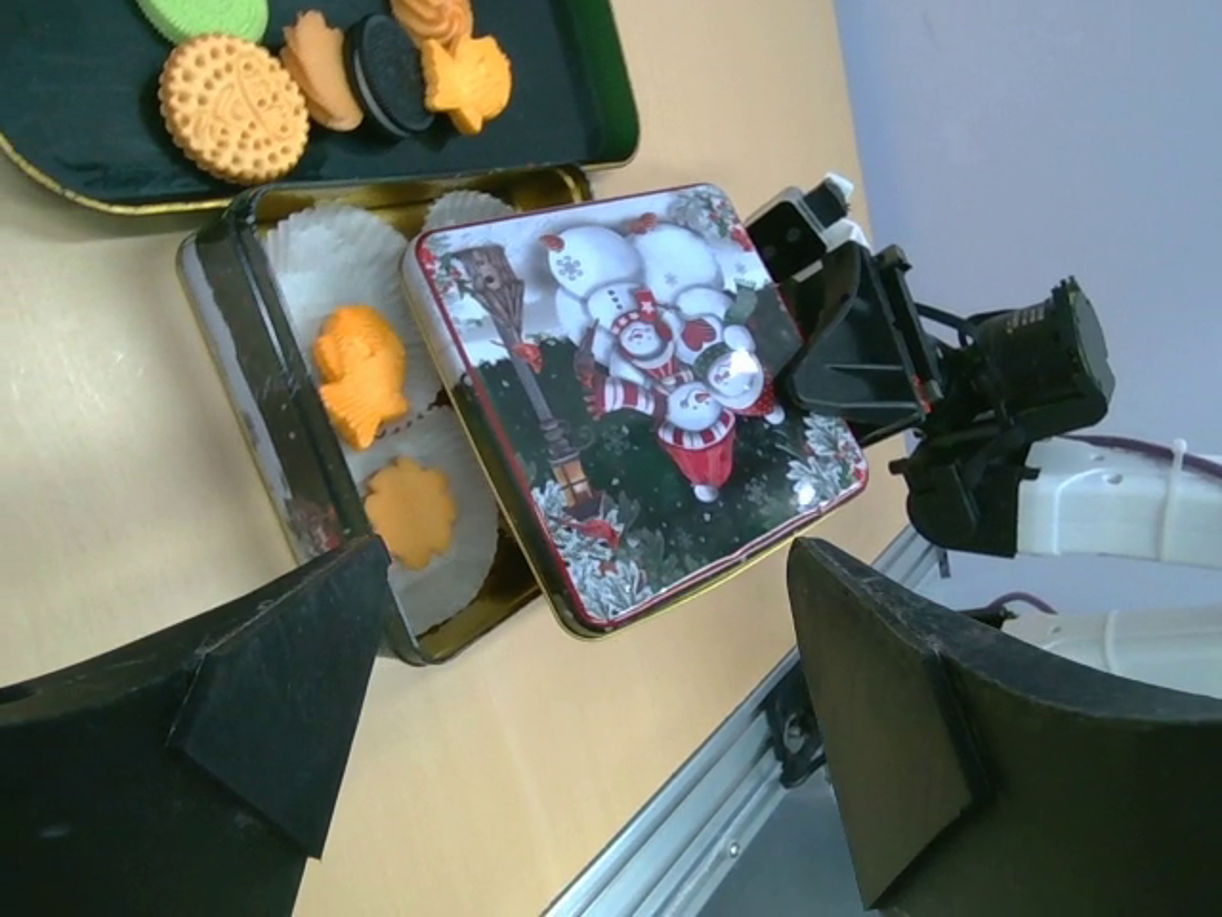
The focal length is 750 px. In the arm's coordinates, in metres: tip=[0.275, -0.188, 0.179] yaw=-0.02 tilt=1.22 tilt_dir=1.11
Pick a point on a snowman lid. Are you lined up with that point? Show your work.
Snowman lid: pixel (646, 472)
Going straight down, the gripper lands at: (230, 558)
Offset right in the image: about 0.115 m
Offset up in the image: about 0.032 m
Image right, in the arm's axes = (cos(yaw), sin(yaw)) = (cos(-0.02), sin(-0.02)) = (1.000, -0.020)
Image up, in the arm's axes = (-sin(yaw), cos(yaw)) = (0.020, 1.000)
Move = offset right * image right + offset up * image up = 0.115 * (1.000, -0.020) + 0.032 * (0.020, 1.000) = (0.116, 0.030) m
Target = tip + move = (0.275, -0.188) + (0.116, 0.030) = (0.391, -0.158) m
Length of the move = sqrt(0.116^2 + 0.030^2) = 0.120 m
Lined up (within 0.02 m)? 0.120 >= 0.02, so no
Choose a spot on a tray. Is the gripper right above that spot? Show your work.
Tray: pixel (83, 128)
Going straight down, the gripper lands at: (230, 558)
Offset right in the image: about -0.056 m
Offset up in the image: about 0.135 m
Image right, in the arm's axes = (cos(yaw), sin(yaw)) = (cos(-0.02), sin(-0.02)) = (1.000, -0.020)
Image up, in the arm's axes = (-sin(yaw), cos(yaw)) = (0.020, 1.000)
Move = offset right * image right + offset up * image up = -0.056 * (1.000, -0.020) + 0.135 * (0.020, 1.000) = (-0.053, 0.136) m
Target = tip + move = (0.275, -0.188) + (-0.053, 0.136) = (0.222, -0.052) m
Length of the move = sqrt((-0.053)^2 + 0.136^2) = 0.146 m
Lined up (within 0.02 m)? 0.146 >= 0.02, so no
